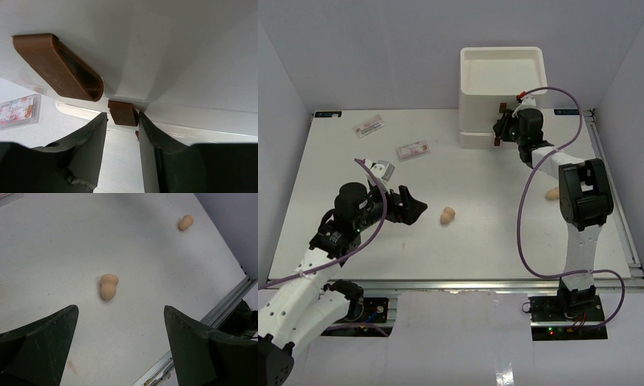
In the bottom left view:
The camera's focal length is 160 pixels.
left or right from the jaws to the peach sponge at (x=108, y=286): left
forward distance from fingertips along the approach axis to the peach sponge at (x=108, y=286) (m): 0.14
